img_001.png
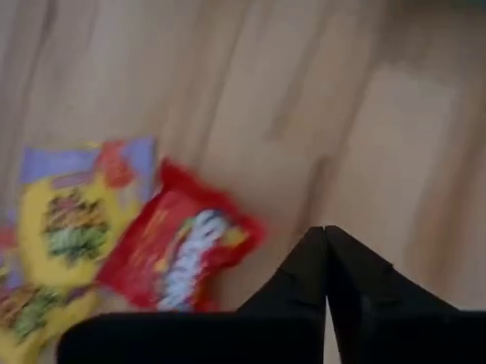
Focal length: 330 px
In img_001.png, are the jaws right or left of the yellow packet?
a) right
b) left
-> a
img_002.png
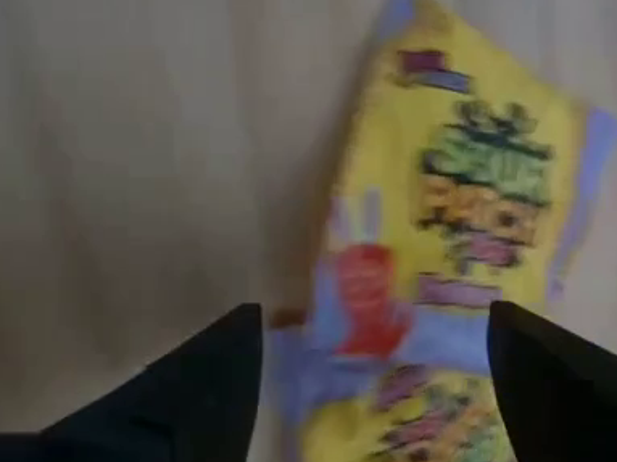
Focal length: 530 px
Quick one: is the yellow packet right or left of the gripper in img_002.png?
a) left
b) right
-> b
